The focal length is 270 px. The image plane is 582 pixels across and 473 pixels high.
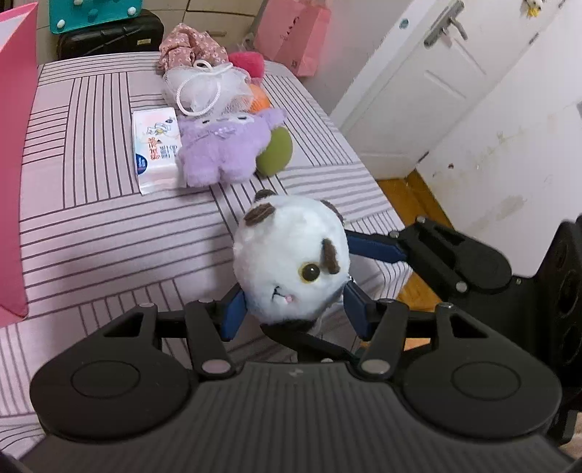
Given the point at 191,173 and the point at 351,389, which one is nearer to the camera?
the point at 351,389

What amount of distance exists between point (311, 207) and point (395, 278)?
0.176 m

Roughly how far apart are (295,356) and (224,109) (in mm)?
218

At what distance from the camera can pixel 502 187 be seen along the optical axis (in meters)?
1.193

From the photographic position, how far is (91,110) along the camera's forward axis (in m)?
0.202

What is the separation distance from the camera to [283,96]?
0.361 metres

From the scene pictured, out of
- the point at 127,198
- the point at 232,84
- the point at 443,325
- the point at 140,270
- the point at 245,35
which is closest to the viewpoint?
the point at 443,325

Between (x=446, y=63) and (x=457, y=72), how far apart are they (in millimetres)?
120

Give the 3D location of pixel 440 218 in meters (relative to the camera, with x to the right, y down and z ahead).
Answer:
(0.937, -0.039, 1.556)

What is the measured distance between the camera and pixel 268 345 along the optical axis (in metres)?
0.174

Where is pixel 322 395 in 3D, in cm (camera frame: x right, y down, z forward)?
(0.6, 3.6, 4.8)

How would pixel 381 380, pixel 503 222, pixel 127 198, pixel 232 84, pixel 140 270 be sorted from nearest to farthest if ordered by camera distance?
pixel 381 380
pixel 140 270
pixel 127 198
pixel 232 84
pixel 503 222

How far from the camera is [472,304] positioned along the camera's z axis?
0.128 m

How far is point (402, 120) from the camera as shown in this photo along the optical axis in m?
1.071

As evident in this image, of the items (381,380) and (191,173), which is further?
(191,173)

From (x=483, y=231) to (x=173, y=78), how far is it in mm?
1690

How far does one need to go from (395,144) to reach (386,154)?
7.4 centimetres

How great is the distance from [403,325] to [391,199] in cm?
153.7

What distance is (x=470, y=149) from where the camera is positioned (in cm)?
130.6

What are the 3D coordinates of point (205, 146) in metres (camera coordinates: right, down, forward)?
(-0.062, -0.055, 0.178)

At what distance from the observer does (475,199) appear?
1.350 m

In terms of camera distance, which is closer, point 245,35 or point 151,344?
point 151,344

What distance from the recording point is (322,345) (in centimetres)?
12.8
